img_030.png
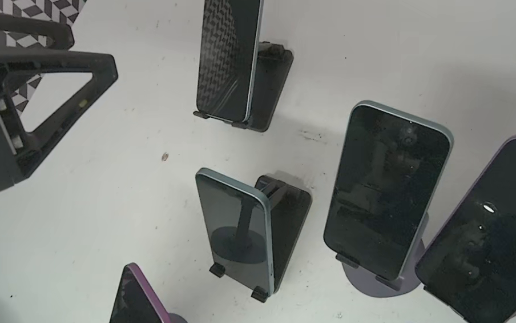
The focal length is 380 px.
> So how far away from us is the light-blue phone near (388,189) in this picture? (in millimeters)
roughly 303 mm
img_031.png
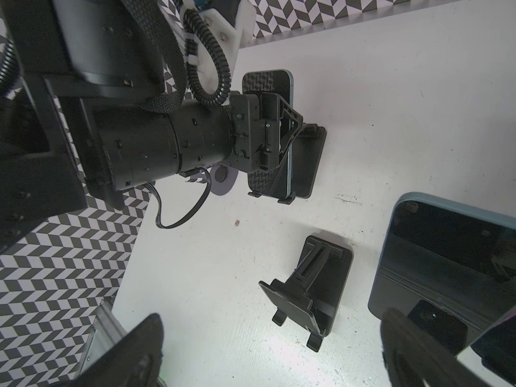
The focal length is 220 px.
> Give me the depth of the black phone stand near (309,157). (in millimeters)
roughly 350 mm
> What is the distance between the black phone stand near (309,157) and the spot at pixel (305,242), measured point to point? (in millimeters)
roughly 129 mm
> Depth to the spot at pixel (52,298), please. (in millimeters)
roughly 505 mm
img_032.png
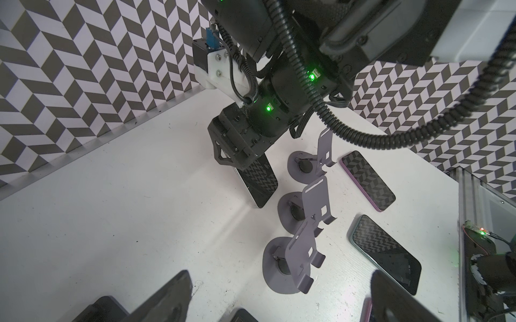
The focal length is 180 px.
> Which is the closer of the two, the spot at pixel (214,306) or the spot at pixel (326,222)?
the spot at pixel (214,306)
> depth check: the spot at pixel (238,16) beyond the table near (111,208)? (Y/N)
N
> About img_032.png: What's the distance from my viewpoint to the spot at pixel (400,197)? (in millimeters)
roughly 441 mm
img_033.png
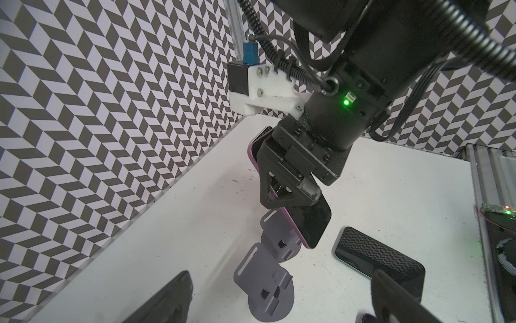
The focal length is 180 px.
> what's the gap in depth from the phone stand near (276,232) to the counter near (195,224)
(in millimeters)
roughly 111 mm
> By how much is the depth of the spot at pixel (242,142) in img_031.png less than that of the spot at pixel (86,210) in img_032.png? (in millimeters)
72 mm
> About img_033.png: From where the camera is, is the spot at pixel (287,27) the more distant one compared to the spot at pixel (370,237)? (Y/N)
Y
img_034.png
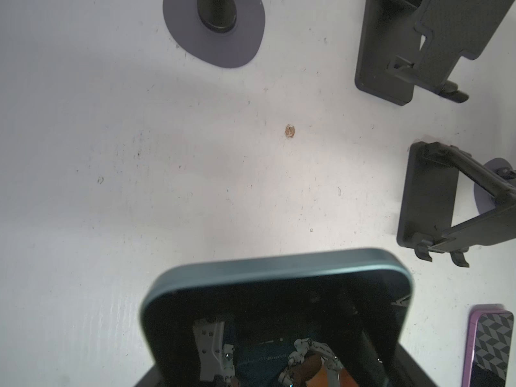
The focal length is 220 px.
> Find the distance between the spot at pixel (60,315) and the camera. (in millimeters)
roughly 175 mm
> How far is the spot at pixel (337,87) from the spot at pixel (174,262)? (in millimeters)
roughly 226 mm
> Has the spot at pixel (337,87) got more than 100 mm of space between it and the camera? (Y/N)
Y
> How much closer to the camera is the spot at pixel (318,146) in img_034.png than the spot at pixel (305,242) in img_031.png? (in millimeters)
94 mm
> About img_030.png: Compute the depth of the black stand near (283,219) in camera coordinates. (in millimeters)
roughly 442 mm
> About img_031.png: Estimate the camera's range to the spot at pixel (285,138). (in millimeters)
roughly 246 mm
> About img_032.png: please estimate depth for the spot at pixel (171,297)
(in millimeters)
roughly 75 mm
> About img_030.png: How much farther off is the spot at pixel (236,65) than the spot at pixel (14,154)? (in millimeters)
roughly 237 mm
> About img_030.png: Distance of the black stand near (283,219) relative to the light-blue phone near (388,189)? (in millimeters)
roughly 160 mm
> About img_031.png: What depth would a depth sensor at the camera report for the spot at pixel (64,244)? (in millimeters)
roughly 495 mm
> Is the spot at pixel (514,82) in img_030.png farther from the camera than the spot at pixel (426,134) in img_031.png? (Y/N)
Y
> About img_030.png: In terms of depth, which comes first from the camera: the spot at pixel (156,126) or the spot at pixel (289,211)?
the spot at pixel (289,211)
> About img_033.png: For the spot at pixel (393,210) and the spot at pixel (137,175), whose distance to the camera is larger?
the spot at pixel (137,175)
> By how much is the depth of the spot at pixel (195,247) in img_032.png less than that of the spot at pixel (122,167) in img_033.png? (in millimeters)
146 mm
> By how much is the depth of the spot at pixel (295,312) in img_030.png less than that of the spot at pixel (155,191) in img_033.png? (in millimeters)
100 mm
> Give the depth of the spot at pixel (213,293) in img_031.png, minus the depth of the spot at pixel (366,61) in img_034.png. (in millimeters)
164 mm
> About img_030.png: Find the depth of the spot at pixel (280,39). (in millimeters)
roughly 536 mm
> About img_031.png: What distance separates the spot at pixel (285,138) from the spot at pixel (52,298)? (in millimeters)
roughly 645 mm
